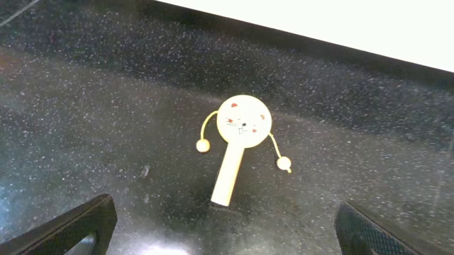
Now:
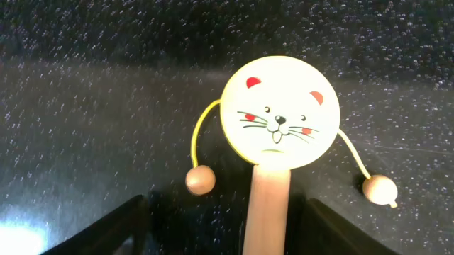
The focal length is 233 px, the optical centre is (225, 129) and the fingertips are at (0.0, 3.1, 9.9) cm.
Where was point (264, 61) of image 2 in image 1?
[241, 96]
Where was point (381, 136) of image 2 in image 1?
[291, 141]
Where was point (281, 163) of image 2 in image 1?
[240, 143]
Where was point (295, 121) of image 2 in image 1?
[250, 125]
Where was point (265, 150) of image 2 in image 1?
[234, 136]
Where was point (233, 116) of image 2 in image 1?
[223, 119]
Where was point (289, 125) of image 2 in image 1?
[247, 127]
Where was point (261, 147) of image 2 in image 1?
[232, 135]
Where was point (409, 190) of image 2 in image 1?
[299, 167]
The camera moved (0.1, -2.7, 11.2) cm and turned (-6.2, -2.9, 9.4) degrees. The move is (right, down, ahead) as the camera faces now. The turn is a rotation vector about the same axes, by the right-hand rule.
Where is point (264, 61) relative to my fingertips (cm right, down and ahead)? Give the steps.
In image 1: (241, 96)
Lens distortion: small, but the parallax is too slight for a reliable depth
Estimated depth ≈ 10.2 cm
Right of the camera = (x - centre x) × depth / focal length = (264 - 225) × 10.2 / 233 = 1.7 cm
Down from the camera = (y - centre y) × depth / focal length = (61 - 129) × 10.2 / 233 = -3.0 cm
Offset = (right, down, depth) - fingertips = (1.7, -3.0, 10.2) - (0.0, 3.1, 9.9) = (1.7, -6.1, 0.3) cm
Would the fingertips close on that exact spot? no
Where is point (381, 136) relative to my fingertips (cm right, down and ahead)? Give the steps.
In image 1: (291, 141)
Lens distortion: small
With the camera's turn undone = (291, 141) rotated by (6.2, 2.9, -9.4) degrees = (303, 104)
Disparity in x = 303 - 381 = -78 px
Pixels from centre = 303 - 225 = 78 px
Depth = (focal length × move right - pixels from centre × move ahead) / disparity = (233 × 0.1 - 78 × 11.2) / (-78) = (23.3 - 873.6) / (-78) = -850.3 / (-78) = 10.9 cm
Right of the camera = (x - centre x) × depth / focal length = (381 - 225) × 10.9 / 233 = 7.3 cm
Down from the camera = (y - centre y) × depth / focal length = (136 - 129) × 10.9 / 233 = 0.3 cm
Offset = (right, down, depth) - fingertips = (7.3, 0.3, 10.9) - (0.0, 3.1, 9.9) = (7.3, -2.8, 1.0) cm
Would the fingertips close on that exact spot? no
